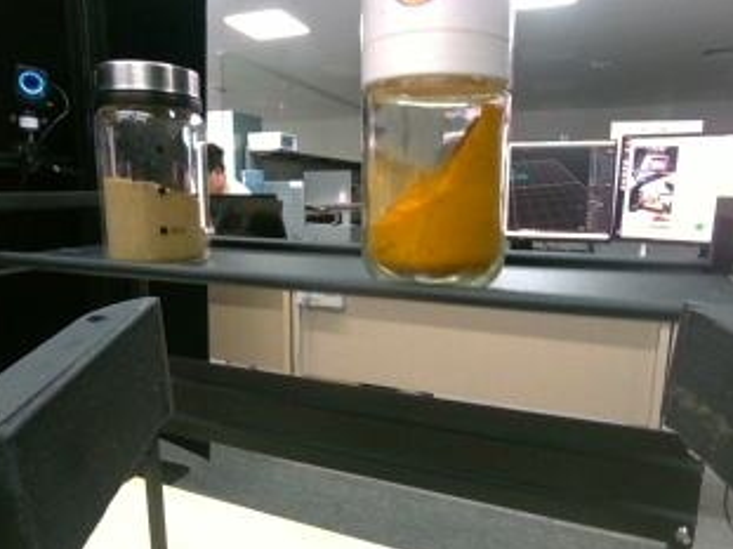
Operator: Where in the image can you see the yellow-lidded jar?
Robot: I can't answer that: there isn't a yellow-lidded jar in the photo.
Operator: Which is closer: the spot at pixel (260, 76), the spot at pixel (465, 166)?
Robot: Pretty sure it's the spot at pixel (465, 166).
Operator: Locate an orange jar and estimate the distance from the camera (millimeters).
Robot: (434, 173), 184 mm
